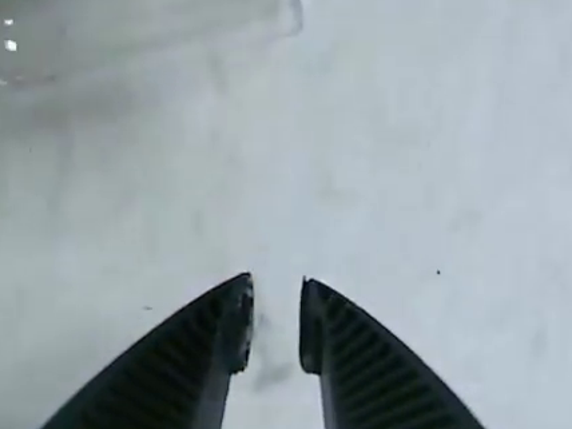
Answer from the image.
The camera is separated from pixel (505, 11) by 24 cm.
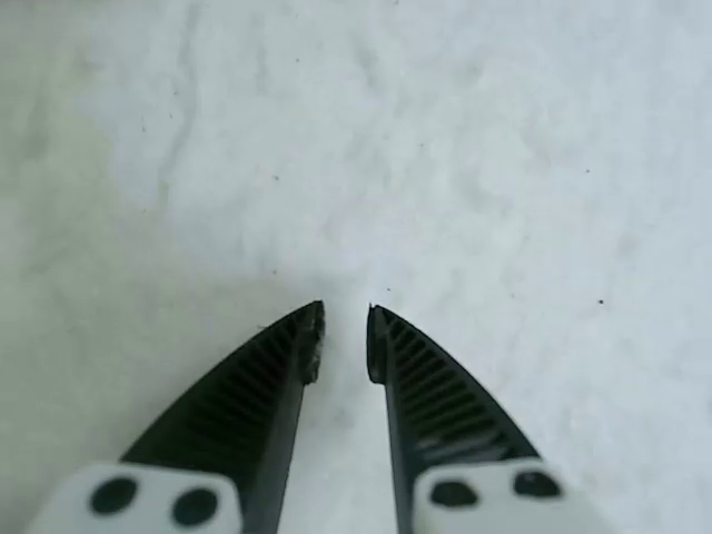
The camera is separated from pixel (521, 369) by 18 cm.
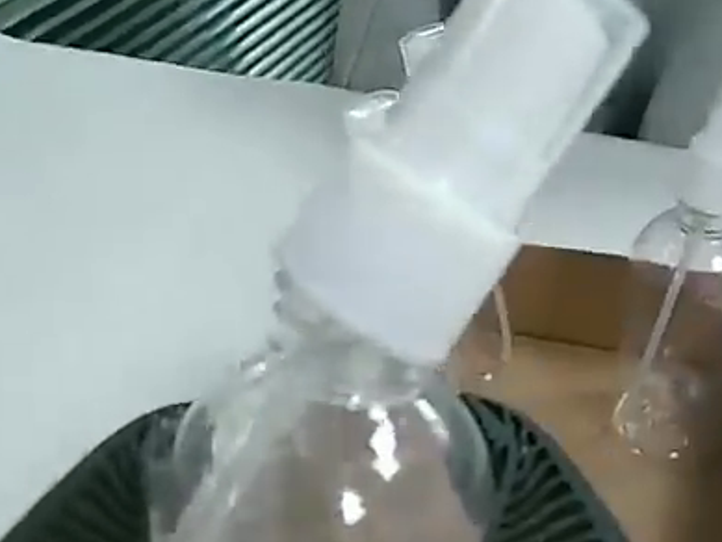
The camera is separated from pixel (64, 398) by 43 cm.
